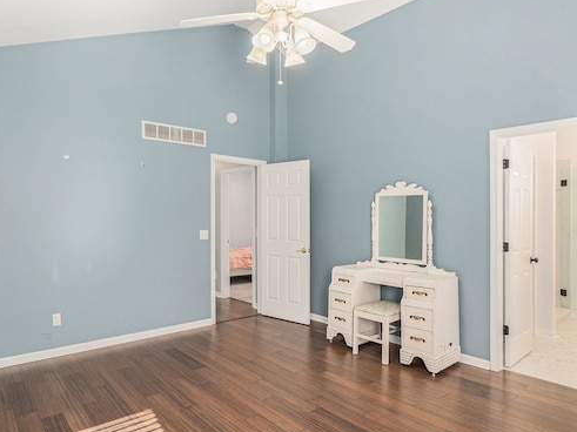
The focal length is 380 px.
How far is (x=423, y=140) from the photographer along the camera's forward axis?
13.0 ft

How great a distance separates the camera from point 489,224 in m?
3.52

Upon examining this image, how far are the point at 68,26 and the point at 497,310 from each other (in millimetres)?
4572

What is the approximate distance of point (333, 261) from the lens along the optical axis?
481 cm

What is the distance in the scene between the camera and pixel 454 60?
3720 mm

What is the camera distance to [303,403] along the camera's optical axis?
275 cm

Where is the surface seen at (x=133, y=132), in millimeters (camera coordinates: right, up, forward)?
(-1698, 917, 4020)

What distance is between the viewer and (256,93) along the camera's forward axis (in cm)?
518

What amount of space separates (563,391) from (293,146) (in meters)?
3.82

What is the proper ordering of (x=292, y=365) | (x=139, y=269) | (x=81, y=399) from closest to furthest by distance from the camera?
(x=81, y=399), (x=292, y=365), (x=139, y=269)

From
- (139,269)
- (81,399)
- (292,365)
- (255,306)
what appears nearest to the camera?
(81,399)

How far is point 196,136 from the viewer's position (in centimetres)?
455

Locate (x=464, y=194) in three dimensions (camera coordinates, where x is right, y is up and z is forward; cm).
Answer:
(162, 20, 368)

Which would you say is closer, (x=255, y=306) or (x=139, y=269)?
(x=139, y=269)

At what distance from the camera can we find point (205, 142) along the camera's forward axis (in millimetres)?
4628

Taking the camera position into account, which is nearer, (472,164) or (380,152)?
(472,164)

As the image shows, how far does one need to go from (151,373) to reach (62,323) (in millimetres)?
1118

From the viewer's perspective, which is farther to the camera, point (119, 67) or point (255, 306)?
point (255, 306)

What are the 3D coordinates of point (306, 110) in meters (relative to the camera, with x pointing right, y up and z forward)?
(0.22, 1.41, 5.15)

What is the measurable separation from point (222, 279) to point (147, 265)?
7.32 ft

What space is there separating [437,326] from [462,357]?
1.82 feet

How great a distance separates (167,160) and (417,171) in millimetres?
2739

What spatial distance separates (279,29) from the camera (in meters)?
2.27
